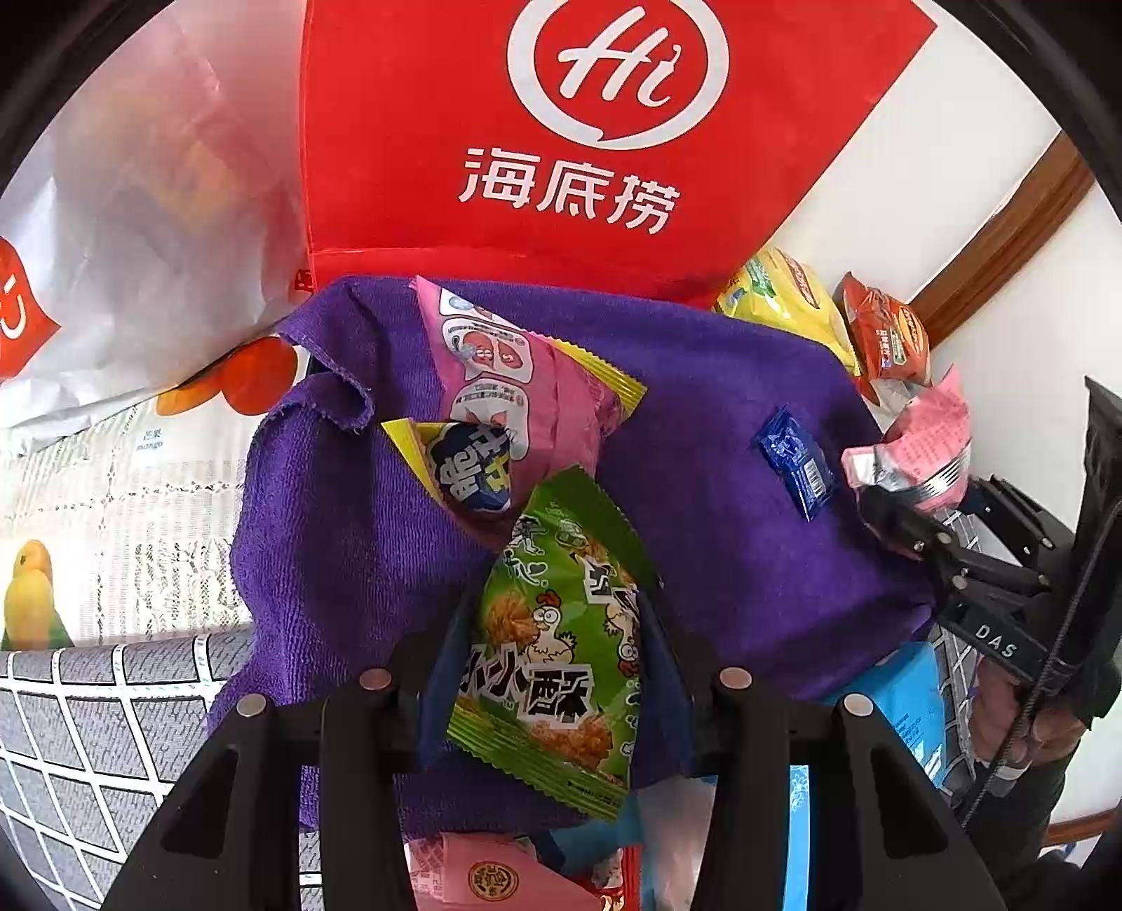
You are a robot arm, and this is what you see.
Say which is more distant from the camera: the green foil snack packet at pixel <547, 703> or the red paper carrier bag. the red paper carrier bag
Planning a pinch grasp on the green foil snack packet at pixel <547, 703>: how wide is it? 4.1cm
